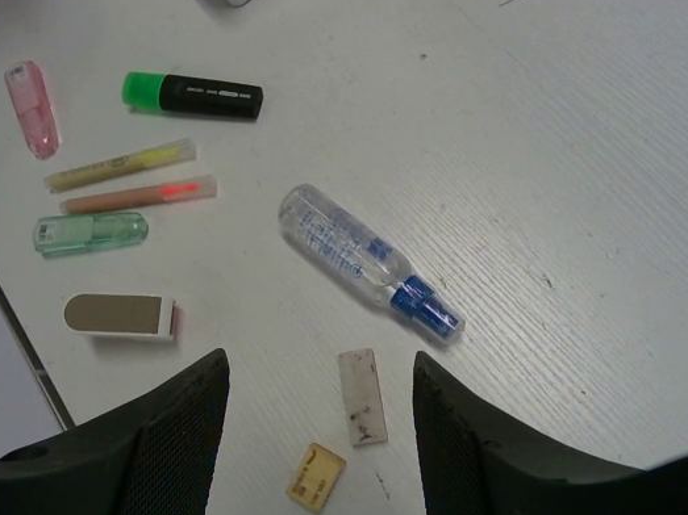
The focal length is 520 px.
1. I'd like the real length of the small grey block at column 363, row 396, please. I need it in millimeters. Tell me briefly.
54 millimeters, roughly.
2. What's the distance between the green black-capped highlighter at column 194, row 95 and the pink capsule at column 32, row 109, in millimeters? Tell me briefly.
About 140 millimeters.
3. How far off is the small grey block at column 363, row 396 from the brown-topped white block at column 120, row 315, in millimeters? Tell me briefly.
I get 156 millimeters.
4. How far is the tan block at column 316, row 477 away from the teal tube at column 91, row 233, in millimeters? Tell me briefly.
About 230 millimeters, straight-line.
5. How far does the yellow pen at column 120, row 166 sit from the pink pen at column 140, row 196, in millimeters? Tell me briefly.
They're about 30 millimeters apart.
6. How far does the tan block at column 316, row 477 extend at its longest, in millimeters? Tell me briefly.
close to 35 millimeters
